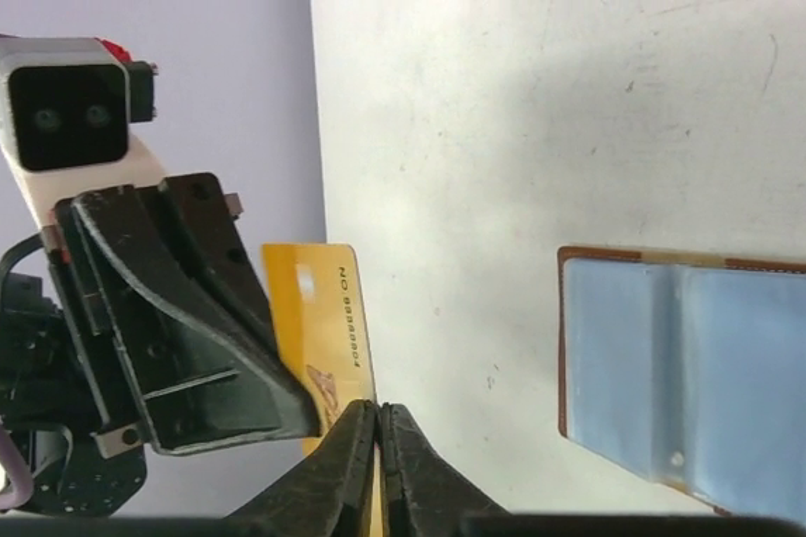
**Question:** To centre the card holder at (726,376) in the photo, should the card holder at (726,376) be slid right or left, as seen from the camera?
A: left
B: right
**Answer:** A: left

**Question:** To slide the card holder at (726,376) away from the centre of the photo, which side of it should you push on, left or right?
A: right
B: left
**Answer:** B: left

